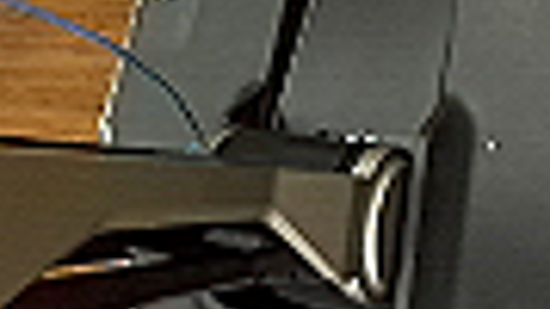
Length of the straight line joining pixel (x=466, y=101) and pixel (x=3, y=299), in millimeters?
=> Just about 356 millimeters.
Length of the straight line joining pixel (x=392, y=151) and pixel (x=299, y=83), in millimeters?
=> Just about 207 millimeters.
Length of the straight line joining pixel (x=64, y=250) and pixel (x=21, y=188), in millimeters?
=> Just about 33 millimeters.
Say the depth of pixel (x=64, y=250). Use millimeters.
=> Roughly 238 millimeters from the viewpoint.
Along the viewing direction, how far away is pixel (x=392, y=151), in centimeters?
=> It's about 41.4 centimeters away.
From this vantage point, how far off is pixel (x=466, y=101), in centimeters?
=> 45.0 centimeters, roughly.
